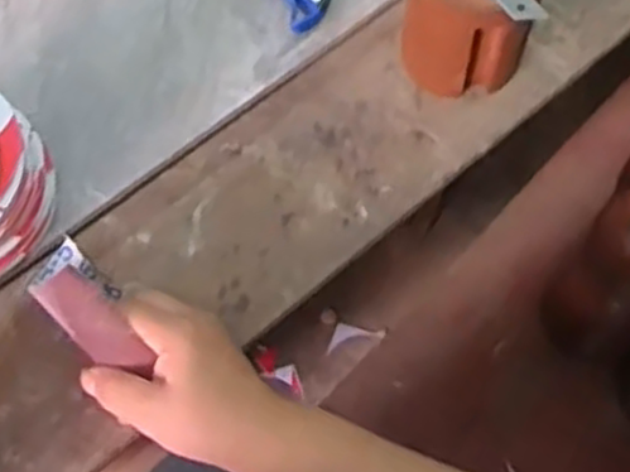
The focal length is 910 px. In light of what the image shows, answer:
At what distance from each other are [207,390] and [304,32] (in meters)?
0.244

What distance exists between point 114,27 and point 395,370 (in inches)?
13.92

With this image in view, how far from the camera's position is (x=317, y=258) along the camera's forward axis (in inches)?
21.57

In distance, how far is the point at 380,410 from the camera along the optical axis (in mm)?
742

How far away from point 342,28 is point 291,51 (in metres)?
0.039

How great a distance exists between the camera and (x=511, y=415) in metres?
0.744

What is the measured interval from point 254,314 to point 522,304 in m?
0.311

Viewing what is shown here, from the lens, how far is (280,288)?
0.542 m

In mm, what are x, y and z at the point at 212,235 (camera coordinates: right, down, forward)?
(-62, -1, 554)

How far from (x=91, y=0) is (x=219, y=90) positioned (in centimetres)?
11.4

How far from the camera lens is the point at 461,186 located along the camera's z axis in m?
1.256

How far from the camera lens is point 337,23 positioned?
591 millimetres

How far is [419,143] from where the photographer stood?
1.897 ft

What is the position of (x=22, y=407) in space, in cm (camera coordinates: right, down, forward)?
(-16.3, 9.3, 52.1)

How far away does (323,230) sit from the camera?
55.4 centimetres

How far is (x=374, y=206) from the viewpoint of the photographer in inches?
22.10

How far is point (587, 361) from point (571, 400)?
0.109 ft

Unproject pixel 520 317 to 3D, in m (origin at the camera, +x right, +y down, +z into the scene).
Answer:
(0.169, 0.065, 0.768)
